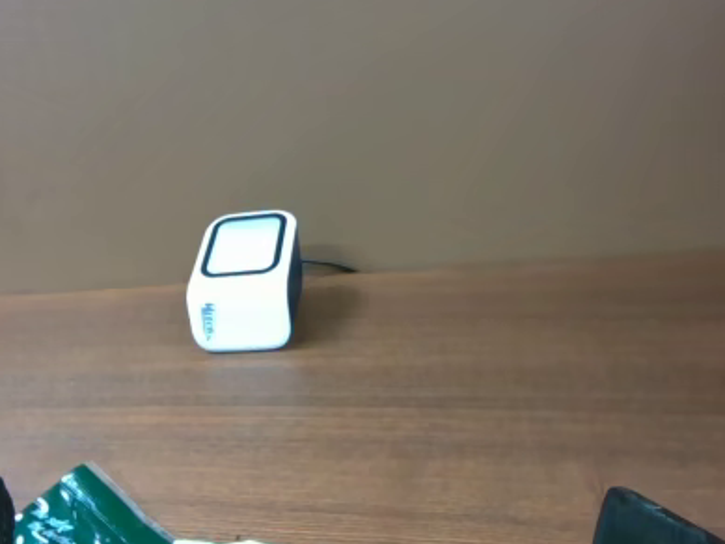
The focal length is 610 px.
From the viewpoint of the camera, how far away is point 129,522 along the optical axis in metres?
0.33

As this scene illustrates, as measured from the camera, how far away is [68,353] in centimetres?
55.6

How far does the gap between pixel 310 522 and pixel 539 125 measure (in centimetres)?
41.0

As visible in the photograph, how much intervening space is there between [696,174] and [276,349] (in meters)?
0.41

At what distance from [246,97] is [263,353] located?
0.25 m

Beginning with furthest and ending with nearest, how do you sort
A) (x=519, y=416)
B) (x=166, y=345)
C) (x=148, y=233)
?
(x=148, y=233) → (x=166, y=345) → (x=519, y=416)

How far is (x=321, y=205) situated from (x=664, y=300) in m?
0.32

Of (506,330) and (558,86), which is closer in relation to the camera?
(506,330)

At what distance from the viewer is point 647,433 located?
1.257ft

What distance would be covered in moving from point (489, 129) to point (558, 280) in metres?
0.15

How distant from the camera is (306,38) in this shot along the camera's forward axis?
558 mm

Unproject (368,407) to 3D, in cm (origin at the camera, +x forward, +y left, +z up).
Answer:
(43.3, -0.3, -9.7)

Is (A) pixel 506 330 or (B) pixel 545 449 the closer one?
(B) pixel 545 449

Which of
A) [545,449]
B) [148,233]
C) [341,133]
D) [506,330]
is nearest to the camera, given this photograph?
[545,449]

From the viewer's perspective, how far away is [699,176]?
0.58m

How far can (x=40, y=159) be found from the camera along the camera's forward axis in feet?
2.07

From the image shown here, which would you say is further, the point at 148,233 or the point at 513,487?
the point at 148,233

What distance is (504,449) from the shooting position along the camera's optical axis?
38.0cm

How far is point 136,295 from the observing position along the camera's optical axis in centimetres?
66.5

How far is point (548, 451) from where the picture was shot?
1.230 ft

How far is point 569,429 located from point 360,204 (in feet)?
1.03

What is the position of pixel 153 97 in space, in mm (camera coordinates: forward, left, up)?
(592, 209, 174)

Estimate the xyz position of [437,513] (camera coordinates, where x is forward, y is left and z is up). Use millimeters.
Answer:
(337, -41, -135)
